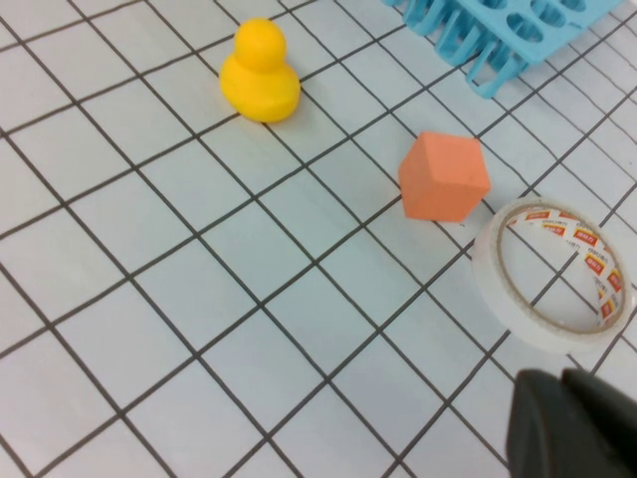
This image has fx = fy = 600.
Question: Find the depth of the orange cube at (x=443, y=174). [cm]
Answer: Roughly 32.6 centimetres from the viewpoint.

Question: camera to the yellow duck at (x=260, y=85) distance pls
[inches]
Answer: Estimated at 13.4 inches.

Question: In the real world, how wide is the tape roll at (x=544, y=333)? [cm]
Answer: It measures about 9.1 centimetres.

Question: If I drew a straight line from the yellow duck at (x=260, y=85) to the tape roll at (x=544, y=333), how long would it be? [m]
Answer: 0.207 metres or so.

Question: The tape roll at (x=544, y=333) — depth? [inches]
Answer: Roughly 12.8 inches from the viewpoint.

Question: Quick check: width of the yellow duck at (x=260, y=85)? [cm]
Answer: I'd say 3.9 centimetres.

